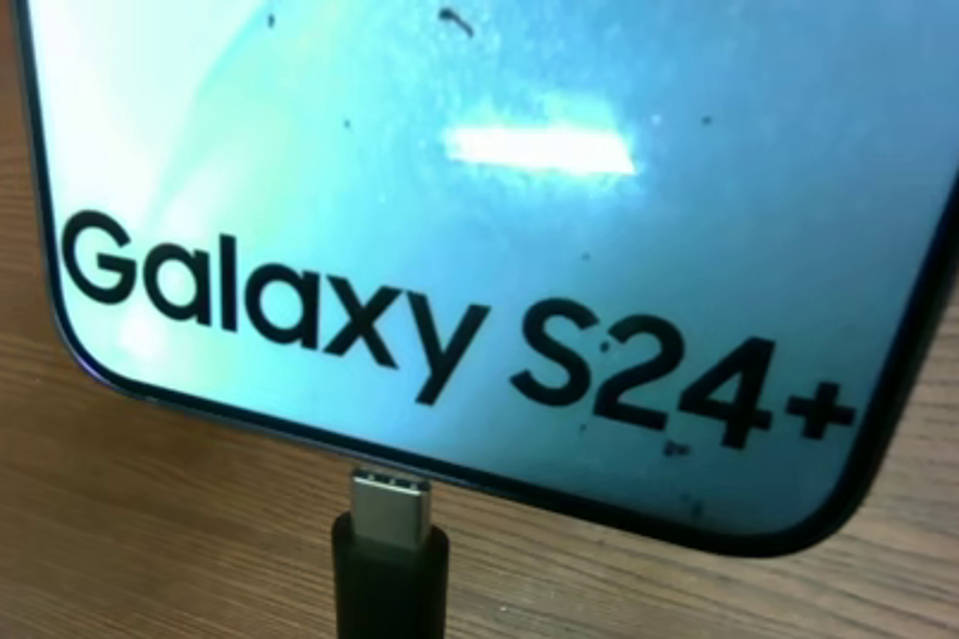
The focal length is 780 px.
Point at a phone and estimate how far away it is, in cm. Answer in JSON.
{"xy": [533, 246], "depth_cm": 5.6}
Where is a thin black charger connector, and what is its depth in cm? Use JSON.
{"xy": [390, 540], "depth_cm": 8.0}
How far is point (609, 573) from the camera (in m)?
0.333
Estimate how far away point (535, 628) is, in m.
0.338
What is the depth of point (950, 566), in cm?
29.5
